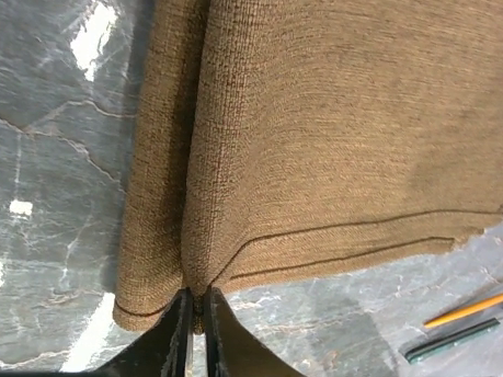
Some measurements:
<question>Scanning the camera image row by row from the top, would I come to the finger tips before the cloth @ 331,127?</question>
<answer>No.</answer>
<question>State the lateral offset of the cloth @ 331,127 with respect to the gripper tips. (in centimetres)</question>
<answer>Right 5.1 cm.</answer>
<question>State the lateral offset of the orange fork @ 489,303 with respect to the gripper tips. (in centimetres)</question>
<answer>Right 26.0 cm.</answer>
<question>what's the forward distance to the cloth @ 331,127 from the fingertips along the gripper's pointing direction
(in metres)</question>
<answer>~0.057 m.</answer>
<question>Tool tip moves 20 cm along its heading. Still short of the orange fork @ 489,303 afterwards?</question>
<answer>No.</answer>
